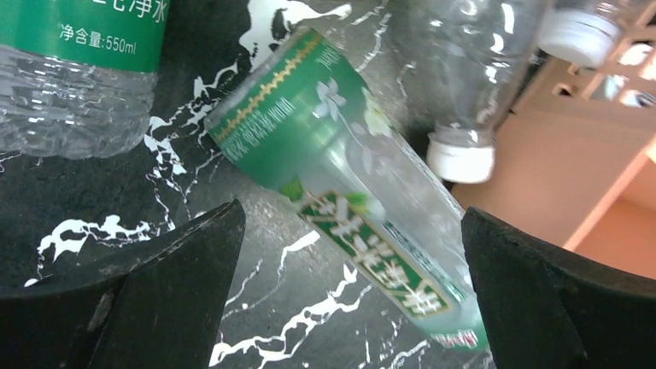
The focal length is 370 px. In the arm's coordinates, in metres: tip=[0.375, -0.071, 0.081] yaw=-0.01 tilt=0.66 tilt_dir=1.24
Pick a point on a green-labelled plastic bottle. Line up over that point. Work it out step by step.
Green-labelled plastic bottle: pixel (359, 190)
Where the gripper would land: (350, 214)
Gap right in the picture ≈ 0.003 m
Gap up in the picture ≈ 0.011 m
Picture right, in the arm's axes = (cos(yaw), sin(yaw)) = (cos(-0.01), sin(-0.01)) = (1.000, -0.010)
Picture up, in the arm's axes = (-sin(yaw), cos(yaw)) = (0.010, 1.000)
Move = gap right × picture right + gap up × picture up = 0.003 × (1.000, -0.010) + 0.011 × (0.010, 1.000) = (0.003, 0.011) m
Goal = tip + move = (0.375, -0.071) + (0.003, 0.011) = (0.378, -0.060) m
Length of the move = √(0.003² + 0.011²) = 0.011 m
Lined up before moving (within 0.02 m)? 0.011 < 0.02, so yes
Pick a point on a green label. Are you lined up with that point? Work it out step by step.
Green label: pixel (78, 44)
Where the gripper would land: (350, 214)
Gap right in the picture ≈ -0.087 m
Gap up in the picture ≈ 0.065 m
Picture right, in the arm's axes = (cos(yaw), sin(yaw)) = (cos(-0.01), sin(-0.01)) = (1.000, -0.010)
Picture up, in the arm's axes = (-sin(yaw), cos(yaw)) = (0.010, 1.000)
Move = gap right × picture right + gap up × picture up = -0.087 × (1.000, -0.010) + 0.065 × (0.010, 1.000) = (-0.086, 0.066) m
Goal = tip + move = (0.375, -0.071) + (-0.086, 0.066) = (0.289, -0.005) m
Length of the move = √((-0.086)² + 0.066²) = 0.108 m
Lined up (within 0.02 m)? 0.108 ≥ 0.02, so no
